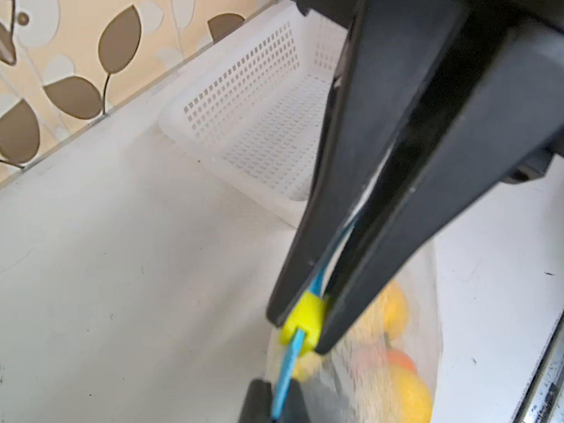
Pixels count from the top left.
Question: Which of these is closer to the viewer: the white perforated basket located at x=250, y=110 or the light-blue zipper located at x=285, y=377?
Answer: The light-blue zipper

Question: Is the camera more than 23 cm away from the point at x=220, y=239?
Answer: Yes

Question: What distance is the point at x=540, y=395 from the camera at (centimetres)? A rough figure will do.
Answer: 39 cm

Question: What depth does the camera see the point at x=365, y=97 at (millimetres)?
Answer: 78 mm

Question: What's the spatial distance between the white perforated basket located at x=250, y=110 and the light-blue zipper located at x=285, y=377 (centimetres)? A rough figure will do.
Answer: 56 cm

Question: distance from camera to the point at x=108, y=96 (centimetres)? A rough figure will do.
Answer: 68 cm

